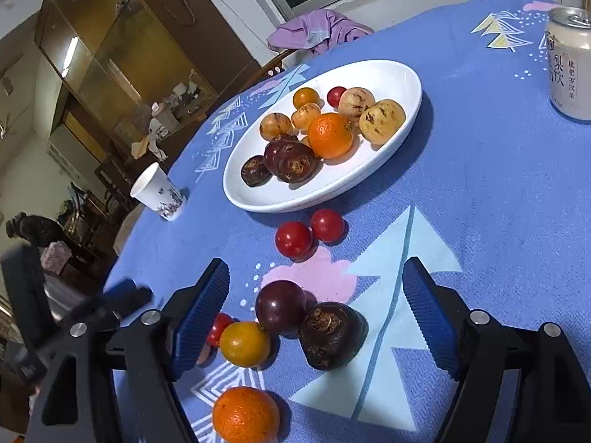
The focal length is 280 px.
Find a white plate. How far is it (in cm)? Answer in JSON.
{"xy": [388, 80], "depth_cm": 31.6}
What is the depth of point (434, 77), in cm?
30.7
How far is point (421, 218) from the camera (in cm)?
19.8
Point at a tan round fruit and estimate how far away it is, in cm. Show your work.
Pixel: (381, 120)
Opposite edges: (368, 107), (394, 133)
Apparent size = √((394 − 368)² + (133 − 107)²) = 37 px
Real size ≈ 3.2 cm
Distance = focal length × real size ÷ apparent size = 280 × 3.2 ÷ 37 = 24.2 cm
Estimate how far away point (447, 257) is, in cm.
16.7
